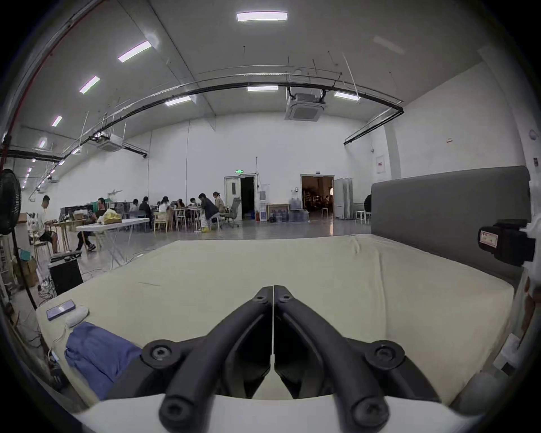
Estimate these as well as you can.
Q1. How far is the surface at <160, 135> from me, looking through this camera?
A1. 21.3 ft

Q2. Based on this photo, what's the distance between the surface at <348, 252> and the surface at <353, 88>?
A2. 20.2 ft

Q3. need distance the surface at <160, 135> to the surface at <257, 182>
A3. 19.6 ft

